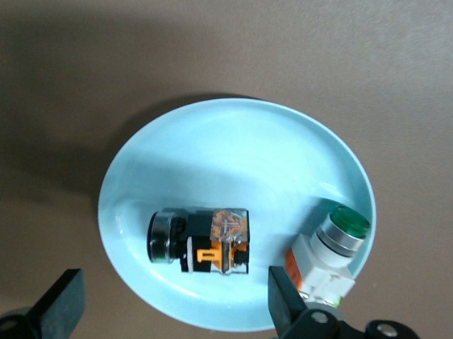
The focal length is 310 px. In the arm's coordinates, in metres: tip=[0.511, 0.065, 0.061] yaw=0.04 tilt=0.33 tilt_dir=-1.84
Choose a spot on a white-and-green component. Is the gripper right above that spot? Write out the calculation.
White-and-green component: at (331, 249)
Where the gripper would land: (188, 226)
Gap right in the image ~ 0.092 m
Gap up in the image ~ -0.013 m
Image right, in the arm's axes = (cos(yaw), sin(yaw)) = (cos(0.04), sin(0.04)) = (0.999, 0.040)
Image up, in the arm's axes = (-sin(yaw), cos(yaw)) = (-0.040, 0.999)
Move = gap right * image right + gap up * image up = 0.092 * (0.999, 0.040) + (-0.013) * (-0.040, 0.999) = (0.092, -0.009) m
Goal = tip + move = (0.511, 0.065) + (0.092, -0.009) = (0.603, 0.056) m
Distance to move = sqrt(0.092**2 + (-0.009)**2) = 0.092 m
Lined up (within 0.02 m)? 0.092 >= 0.02, so no
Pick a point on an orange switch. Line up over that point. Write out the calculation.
Orange switch: at (201, 240)
Where the gripper would land: (188, 226)
Gap right in the image ~ 0.009 m
Gap up in the image ~ -0.005 m
Image right, in the arm's axes = (cos(yaw), sin(yaw)) = (cos(0.04), sin(0.04)) = (0.999, 0.040)
Image up, in the arm's axes = (-sin(yaw), cos(yaw)) = (-0.040, 0.999)
Move = gap right * image right + gap up * image up = 0.009 * (0.999, 0.040) + (-0.005) * (-0.040, 0.999) = (0.009, -0.005) m
Goal = tip + move = (0.511, 0.065) + (0.009, -0.005) = (0.520, 0.060) m
Distance to move = sqrt(0.009**2 + (-0.005)**2) = 0.010 m
Lined up to begin with (within 0.02 m)? 0.010 < 0.02, so yes
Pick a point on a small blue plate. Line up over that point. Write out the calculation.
Small blue plate: at (235, 146)
Where the gripper would land: (188, 226)
Gap right in the image ~ 0.030 m
Gap up in the image ~ 0.046 m
Image right, in the arm's axes = (cos(yaw), sin(yaw)) = (cos(0.04), sin(0.04)) = (0.999, 0.040)
Image up, in the arm's axes = (-sin(yaw), cos(yaw)) = (-0.040, 0.999)
Move = gap right * image right + gap up * image up = 0.030 * (0.999, 0.040) + 0.046 * (-0.040, 0.999) = (0.028, 0.047) m
Goal = tip + move = (0.511, 0.065) + (0.028, 0.047) = (0.539, 0.112) m
Distance to move = sqrt(0.028**2 + 0.047**2) = 0.055 m
Lined up to begin with (within 0.02 m)? 0.055 >= 0.02, so no
